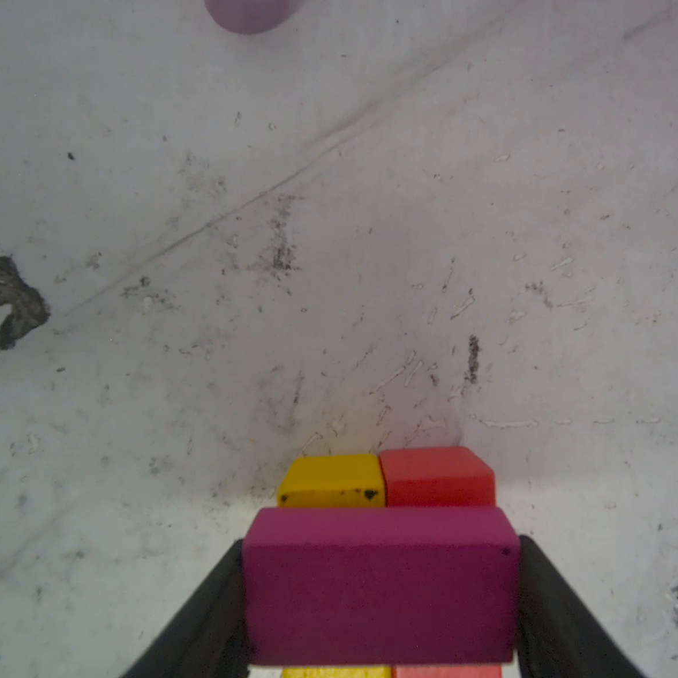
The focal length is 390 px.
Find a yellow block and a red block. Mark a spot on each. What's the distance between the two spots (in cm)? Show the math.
Yellow block: at (331, 479), depth ≈ 10.9 cm
Red block: at (436, 476), depth ≈ 10.4 cm
Difference in the image plane ≈ 2.9 cm
Depth difference = 10.9 − 10.4 = 0.5 cm
Distance = √(difference in the image plane² + depth difference²) = √(2.9² + 0.5²) = 2.9 cm
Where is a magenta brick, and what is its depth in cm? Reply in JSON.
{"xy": [380, 584], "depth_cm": 8.4}
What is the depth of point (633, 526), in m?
0.138
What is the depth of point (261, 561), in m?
0.084
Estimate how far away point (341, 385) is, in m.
0.131
